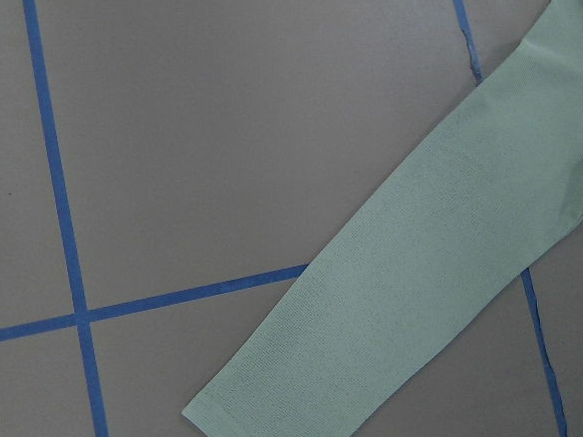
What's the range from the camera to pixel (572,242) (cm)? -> Approximately 45.4 cm.
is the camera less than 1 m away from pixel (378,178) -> yes
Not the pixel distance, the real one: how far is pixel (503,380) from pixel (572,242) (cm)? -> Approximately 15.3 cm.
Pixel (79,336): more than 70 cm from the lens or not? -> no
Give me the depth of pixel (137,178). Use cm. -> 41.0 cm or so.
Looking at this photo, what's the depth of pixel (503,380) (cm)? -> It's roughly 42.8 cm from the lens.
